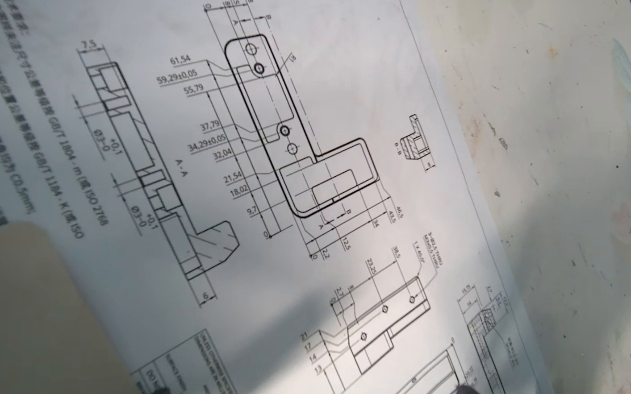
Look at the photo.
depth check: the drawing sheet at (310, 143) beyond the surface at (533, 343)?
no
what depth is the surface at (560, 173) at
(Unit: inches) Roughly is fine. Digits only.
9
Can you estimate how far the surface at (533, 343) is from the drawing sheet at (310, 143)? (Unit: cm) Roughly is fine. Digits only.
18
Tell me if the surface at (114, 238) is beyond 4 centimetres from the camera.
yes
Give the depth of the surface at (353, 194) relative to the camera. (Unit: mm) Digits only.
136
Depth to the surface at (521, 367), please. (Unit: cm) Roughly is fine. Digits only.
17
